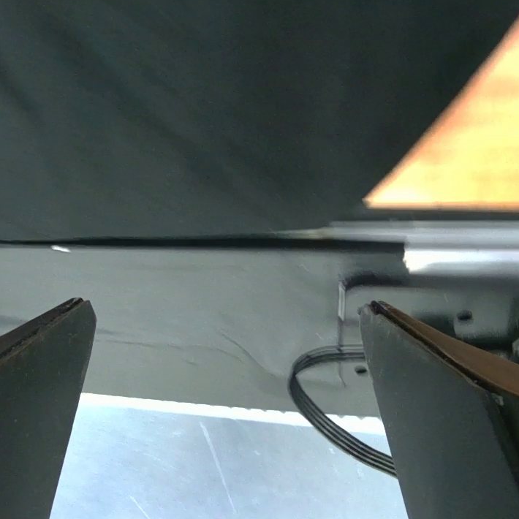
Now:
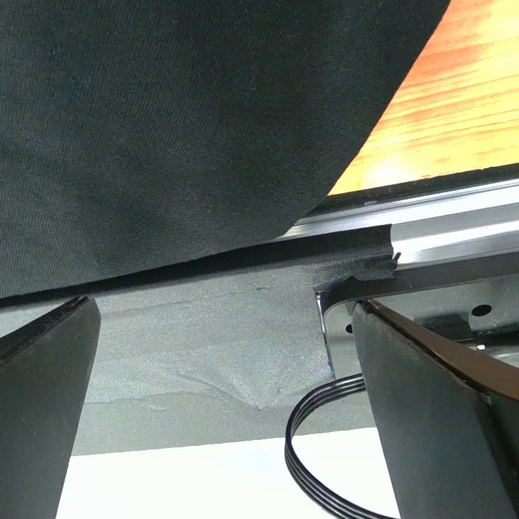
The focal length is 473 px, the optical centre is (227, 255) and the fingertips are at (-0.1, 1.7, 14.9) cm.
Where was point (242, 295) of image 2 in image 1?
[282, 271]
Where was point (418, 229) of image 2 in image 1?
[428, 246]
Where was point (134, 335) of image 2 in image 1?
[190, 290]
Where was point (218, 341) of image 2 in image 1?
[255, 307]
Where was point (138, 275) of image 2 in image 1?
[207, 240]
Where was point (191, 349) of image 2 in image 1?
[231, 310]
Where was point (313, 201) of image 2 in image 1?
[352, 201]
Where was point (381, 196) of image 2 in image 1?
[402, 216]
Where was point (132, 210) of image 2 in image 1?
[223, 186]
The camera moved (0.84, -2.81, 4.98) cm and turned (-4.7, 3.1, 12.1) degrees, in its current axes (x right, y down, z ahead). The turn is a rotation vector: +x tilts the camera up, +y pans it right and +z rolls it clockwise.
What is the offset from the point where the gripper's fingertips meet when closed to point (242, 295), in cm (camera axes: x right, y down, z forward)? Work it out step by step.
Match in image 1: (282, 271)
Lens distortion: small
Corrected for the turn = (282, 271) rotated by (4.7, -3.1, -12.1) degrees = (254, 223)
Disparity in y = 223 − 295 = -72 px
Pixels from centre = 223 − 255 = -32 px
Depth = (focal length × move down − pixels from centre × move ahead) / disparity = (473 × (-2.81) − (-32) × 4.98) / (-72) = (-1329.13 − (-159.36)) / (-72) = -1169.77 / (-72) = 16.2 cm
Right of the camera = (x − centre x) × depth / focal length = (242 − 227) × 16.2 / 473 = 0.5 cm
Down from the camera = (y − centre y) × depth / focal length = (295 − 255) × 16.2 / 473 = 1.4 cm
Offset = (right, down, depth) − fingertips = (0.5, 1.4, 16.2) − (-0.1, 1.7, 14.9) = (0.6, -0.3, 1.3) cm
Between the fingers? maybe
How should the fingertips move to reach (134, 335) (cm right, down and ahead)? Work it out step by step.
Match in image 1: (190, 290)
Lens distortion: small
Corrected for the turn = (190, 290) rotated by (4.7, -3.1, -12.1) degrees = (169, 261)
Disparity in y = 261 − 335 = -74 px
Pixels from centre = 261 − 255 = 6 px
Depth = (focal length × move down − pixels from centre × move ahead) / disparity = (473 × (-2.81) − 6 × 4.98) / (-74) = (-1329.13 − 29.88) / (-74) = -1359.01 / (-74) = 18.4 cm
Right of the camera = (x − centre x) × depth / focal length = (134 − 227) × 18.4 / 473 = -3.6 cm
Down from the camera = (y − centre y) × depth / focal length = (335 − 255) × 18.4 / 473 = 3.1 cm
Offset = (right, down, depth) − fingertips = (-3.6, 3.1, 18.4) − (-0.1, 1.7, 14.9) = (-3.5, 1.4, 3.5) cm
Between the fingers? no
